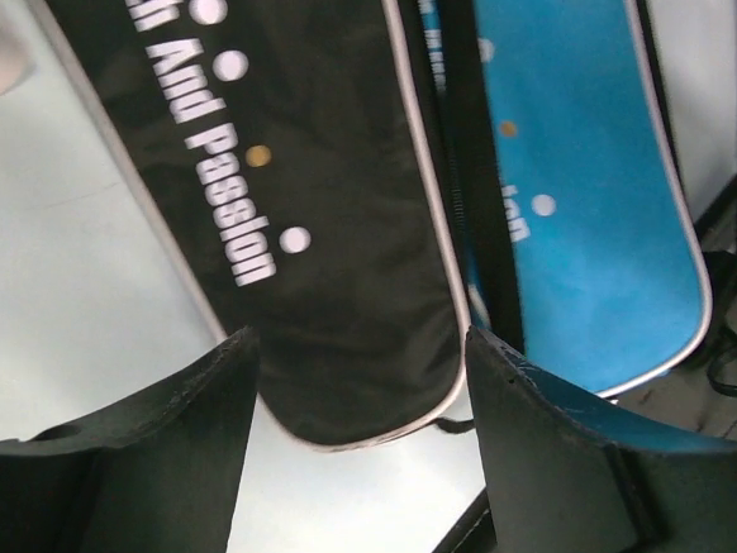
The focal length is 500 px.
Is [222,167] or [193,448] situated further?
[222,167]

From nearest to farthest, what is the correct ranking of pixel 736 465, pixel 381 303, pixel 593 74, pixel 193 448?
1. pixel 736 465
2. pixel 193 448
3. pixel 381 303
4. pixel 593 74

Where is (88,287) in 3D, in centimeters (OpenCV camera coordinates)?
(-13.2, 0.5, 22.8)

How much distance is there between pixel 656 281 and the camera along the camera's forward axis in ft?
0.749

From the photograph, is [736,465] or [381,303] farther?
[381,303]

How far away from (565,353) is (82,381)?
0.748ft

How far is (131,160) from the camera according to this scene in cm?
21.3

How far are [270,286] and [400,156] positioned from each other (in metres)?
0.078

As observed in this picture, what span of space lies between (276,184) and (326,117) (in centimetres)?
3.4

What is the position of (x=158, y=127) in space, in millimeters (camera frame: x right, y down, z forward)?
(-90, -64, 209)

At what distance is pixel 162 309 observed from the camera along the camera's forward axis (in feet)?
0.758

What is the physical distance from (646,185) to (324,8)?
165 mm

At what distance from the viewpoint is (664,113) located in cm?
22.7

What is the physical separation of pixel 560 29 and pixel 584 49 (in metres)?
0.015

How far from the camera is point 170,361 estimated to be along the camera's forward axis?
0.233 m

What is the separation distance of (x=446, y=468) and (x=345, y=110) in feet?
0.589

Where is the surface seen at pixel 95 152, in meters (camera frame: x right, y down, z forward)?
(-0.126, -0.057, 0.224)

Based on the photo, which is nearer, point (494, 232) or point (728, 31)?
point (494, 232)

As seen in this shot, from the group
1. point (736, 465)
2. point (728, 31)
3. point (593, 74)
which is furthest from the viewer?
point (728, 31)

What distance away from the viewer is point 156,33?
203 millimetres

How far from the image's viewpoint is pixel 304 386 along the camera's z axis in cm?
20.9

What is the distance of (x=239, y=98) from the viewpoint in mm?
205

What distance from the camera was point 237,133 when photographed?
20.7cm
